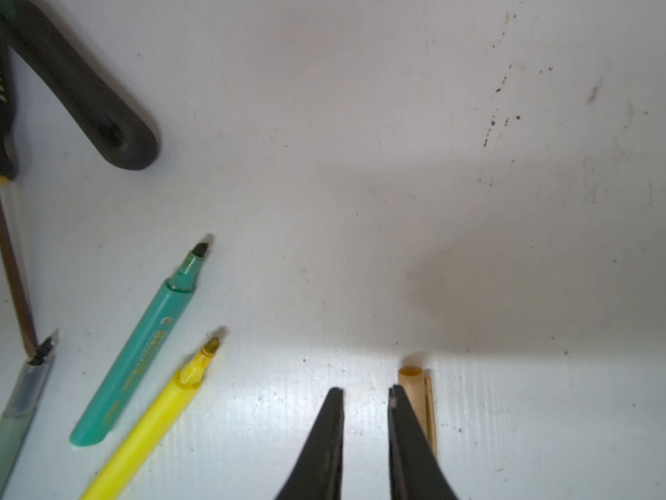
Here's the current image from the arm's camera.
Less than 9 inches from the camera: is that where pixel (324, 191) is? yes
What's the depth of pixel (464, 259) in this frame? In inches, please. roughly 5.4 inches
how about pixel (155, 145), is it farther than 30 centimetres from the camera no
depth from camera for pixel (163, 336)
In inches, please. roughly 6.4 inches
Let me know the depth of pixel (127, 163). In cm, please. roughly 16.2 centimetres
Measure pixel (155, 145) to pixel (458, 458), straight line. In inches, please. roughly 8.7 inches
